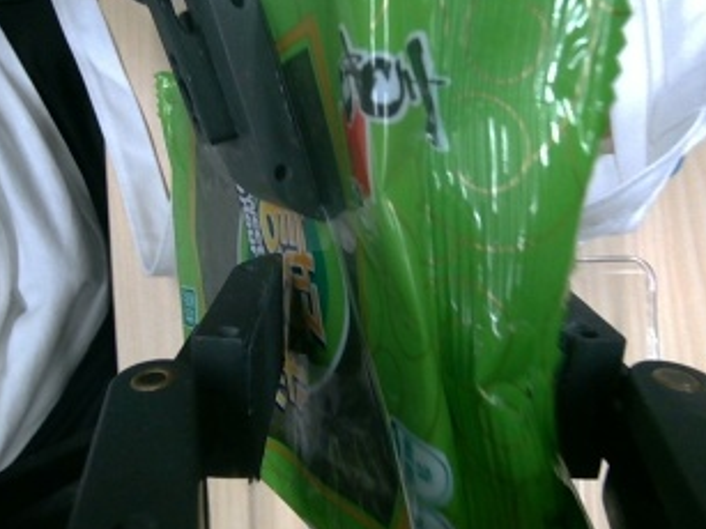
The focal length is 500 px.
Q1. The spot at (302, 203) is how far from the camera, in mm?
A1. In camera coordinates, the spot at (302, 203) has a depth of 89 mm.

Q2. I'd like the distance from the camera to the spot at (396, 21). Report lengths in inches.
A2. In camera coordinates, the spot at (396, 21) has a depth of 2.1 in.

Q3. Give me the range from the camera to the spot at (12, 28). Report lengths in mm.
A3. The z-distance from the camera to the spot at (12, 28) is 338 mm.

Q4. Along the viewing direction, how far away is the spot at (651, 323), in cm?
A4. The depth of the spot at (651, 323) is 29.5 cm.

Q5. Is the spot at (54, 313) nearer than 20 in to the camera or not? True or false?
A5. true

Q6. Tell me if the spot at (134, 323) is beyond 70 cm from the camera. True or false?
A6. false

